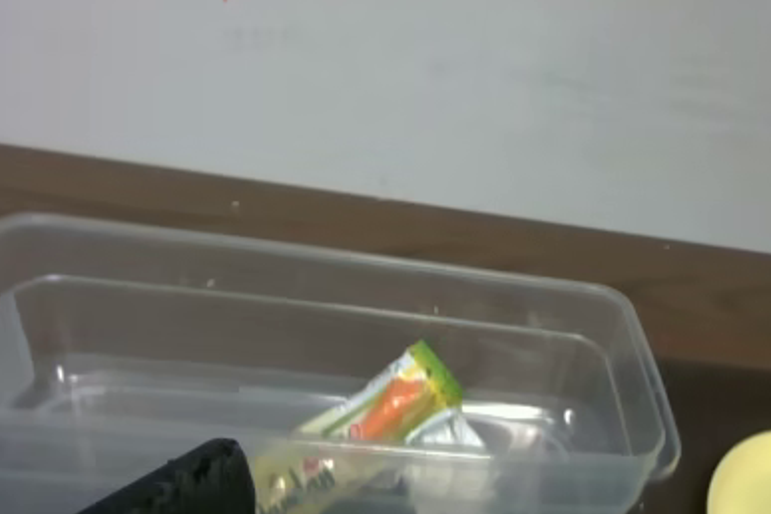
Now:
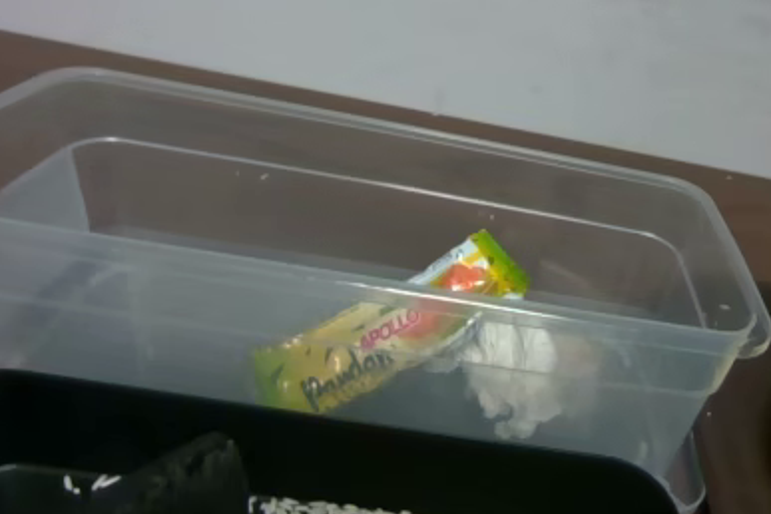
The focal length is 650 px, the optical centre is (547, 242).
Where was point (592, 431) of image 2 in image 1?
out of view
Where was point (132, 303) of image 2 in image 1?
[73, 465]
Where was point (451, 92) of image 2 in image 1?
[395, 177]
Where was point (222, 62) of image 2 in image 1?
[167, 157]
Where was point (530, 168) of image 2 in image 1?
[463, 283]
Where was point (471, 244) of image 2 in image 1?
[409, 357]
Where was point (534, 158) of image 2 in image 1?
[466, 273]
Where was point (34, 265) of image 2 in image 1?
out of view
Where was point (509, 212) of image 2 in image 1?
[445, 323]
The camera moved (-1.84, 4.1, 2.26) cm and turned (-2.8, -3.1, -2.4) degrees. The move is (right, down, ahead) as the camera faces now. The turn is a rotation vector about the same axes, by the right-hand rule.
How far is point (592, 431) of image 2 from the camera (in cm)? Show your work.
Match in image 1: out of view, so can't triangulate
Depth ≈ 26.1 cm
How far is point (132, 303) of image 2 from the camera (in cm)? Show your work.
Match in image 1: (73, 465)
Lens distortion: small
Without the rotation = (73, 465) rotated by (2.8, 3.1, 2.4) degrees = (123, 404)
Disparity in y = 404 − 303 = 101 px
Pixels from centre = 404 − 242 = 162 px
Depth = (focal length × move down − pixels from centre × move ahead) / disparity = (650 × 4.1 − 162 × 2.26) / 101 = (2665 − 366.12) / 101 = 2298.88 / 101 = 22.8 cm
